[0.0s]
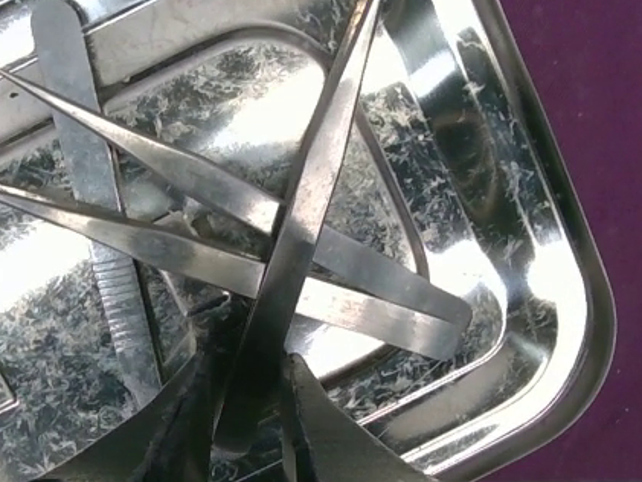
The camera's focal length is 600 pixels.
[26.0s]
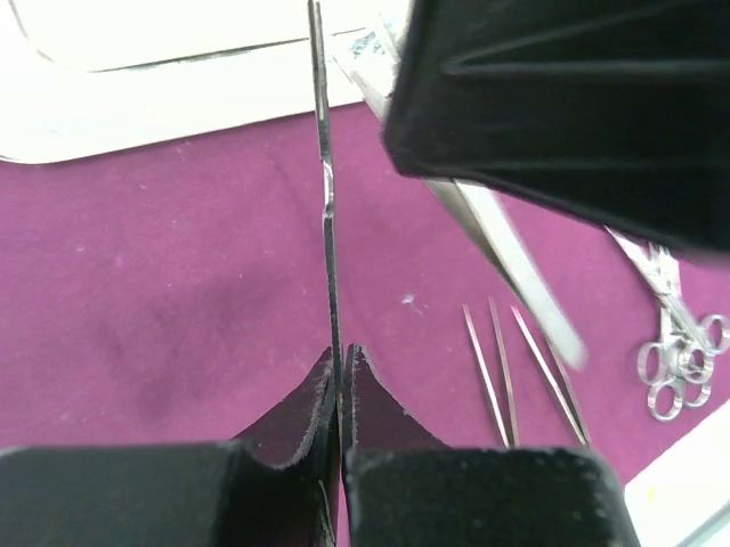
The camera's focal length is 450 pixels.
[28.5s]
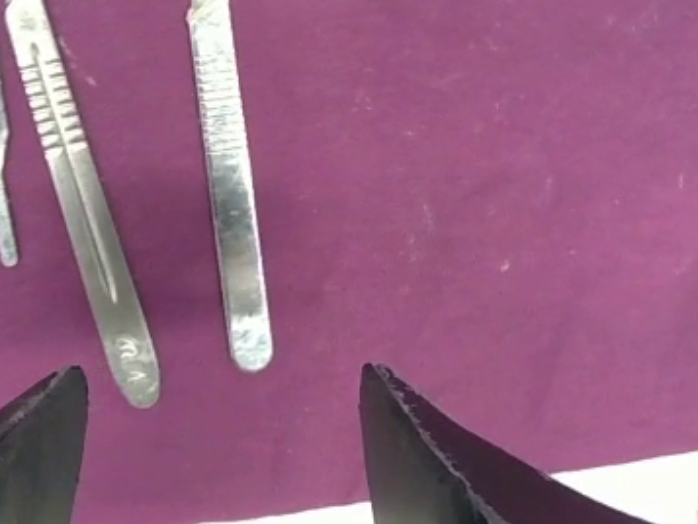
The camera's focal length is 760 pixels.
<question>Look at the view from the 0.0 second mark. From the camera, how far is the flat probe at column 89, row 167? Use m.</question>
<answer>approx. 0.141 m</answer>
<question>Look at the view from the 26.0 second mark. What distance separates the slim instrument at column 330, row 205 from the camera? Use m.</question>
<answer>approx. 0.225 m</answer>
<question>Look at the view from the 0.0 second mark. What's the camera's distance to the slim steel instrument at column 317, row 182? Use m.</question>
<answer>approx. 0.137 m</answer>
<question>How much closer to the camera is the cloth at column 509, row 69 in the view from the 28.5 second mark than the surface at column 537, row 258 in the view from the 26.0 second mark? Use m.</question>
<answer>0.078 m</answer>
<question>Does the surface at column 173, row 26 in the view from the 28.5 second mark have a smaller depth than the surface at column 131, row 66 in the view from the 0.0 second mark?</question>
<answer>no</answer>
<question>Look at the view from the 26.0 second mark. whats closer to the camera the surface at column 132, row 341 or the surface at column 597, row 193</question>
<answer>the surface at column 597, row 193</answer>
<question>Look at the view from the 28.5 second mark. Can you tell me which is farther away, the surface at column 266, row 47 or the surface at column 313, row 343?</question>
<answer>the surface at column 313, row 343</answer>
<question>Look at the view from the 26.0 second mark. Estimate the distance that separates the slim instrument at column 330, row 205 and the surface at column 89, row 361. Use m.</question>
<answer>approx. 0.133 m</answer>
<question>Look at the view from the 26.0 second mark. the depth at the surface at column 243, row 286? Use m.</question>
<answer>approx. 0.218 m</answer>
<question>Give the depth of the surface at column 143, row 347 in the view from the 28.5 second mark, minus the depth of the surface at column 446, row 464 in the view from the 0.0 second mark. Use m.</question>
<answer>0.030 m</answer>
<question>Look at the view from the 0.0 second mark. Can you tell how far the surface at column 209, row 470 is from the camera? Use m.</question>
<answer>approx. 0.148 m</answer>
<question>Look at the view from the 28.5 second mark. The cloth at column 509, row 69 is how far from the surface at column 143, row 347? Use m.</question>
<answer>approx. 0.113 m</answer>
